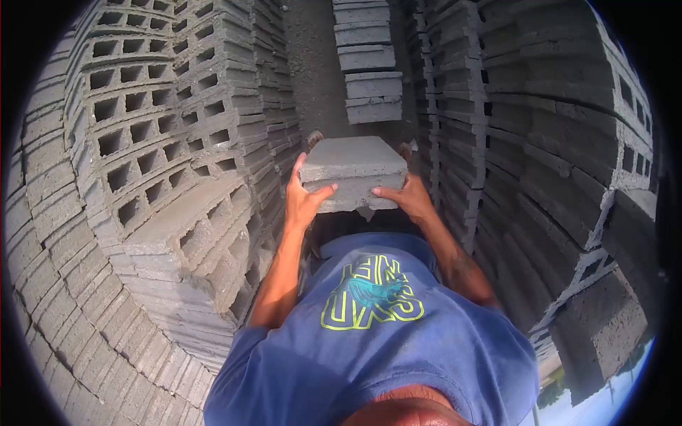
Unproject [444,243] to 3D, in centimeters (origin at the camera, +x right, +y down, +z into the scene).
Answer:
(19.6, 3.3, 37.3)

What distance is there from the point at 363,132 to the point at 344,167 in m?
0.84

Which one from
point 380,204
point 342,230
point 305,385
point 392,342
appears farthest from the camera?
point 342,230

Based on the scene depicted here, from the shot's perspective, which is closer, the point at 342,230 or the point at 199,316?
the point at 199,316

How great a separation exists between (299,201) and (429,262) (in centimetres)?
35.1

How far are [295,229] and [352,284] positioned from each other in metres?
0.16

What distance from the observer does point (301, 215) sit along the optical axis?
38.5 cm

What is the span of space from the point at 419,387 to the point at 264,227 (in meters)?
0.66

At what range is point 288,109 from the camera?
0.98 meters

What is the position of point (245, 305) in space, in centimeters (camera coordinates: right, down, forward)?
(-25.4, 21.5, 52.0)

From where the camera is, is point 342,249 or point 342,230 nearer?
point 342,249

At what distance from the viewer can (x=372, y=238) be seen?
0.57 metres

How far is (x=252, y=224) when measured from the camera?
2.057 feet

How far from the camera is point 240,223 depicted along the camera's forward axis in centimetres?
55.7

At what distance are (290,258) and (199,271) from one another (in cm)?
21.4

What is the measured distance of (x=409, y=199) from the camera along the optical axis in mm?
392

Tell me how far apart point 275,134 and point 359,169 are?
613 mm

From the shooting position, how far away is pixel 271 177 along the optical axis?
2.584ft

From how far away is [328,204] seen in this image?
425 mm

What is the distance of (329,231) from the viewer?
2.036 feet

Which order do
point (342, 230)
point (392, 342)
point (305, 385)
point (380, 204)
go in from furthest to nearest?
1. point (342, 230)
2. point (380, 204)
3. point (392, 342)
4. point (305, 385)

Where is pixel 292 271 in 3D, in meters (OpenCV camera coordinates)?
(-0.090, 0.087, 0.401)
